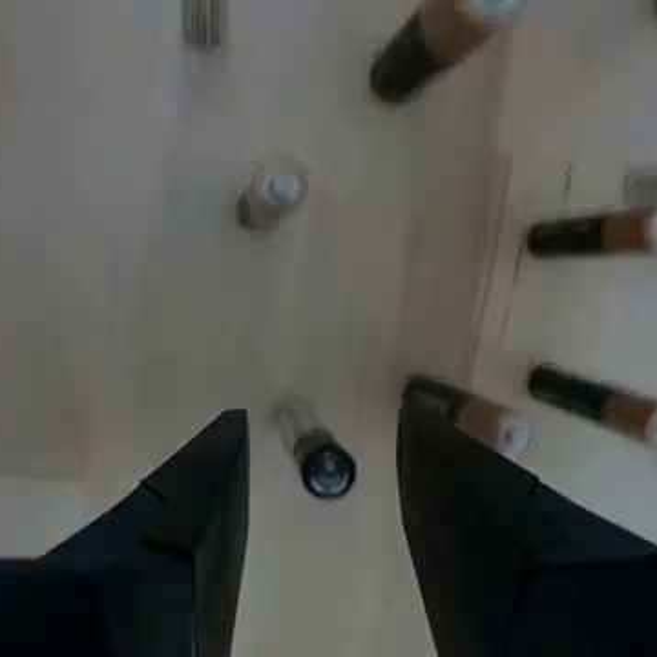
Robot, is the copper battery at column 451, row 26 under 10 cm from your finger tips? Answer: yes
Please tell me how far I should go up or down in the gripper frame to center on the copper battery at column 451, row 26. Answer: 7.0 cm up
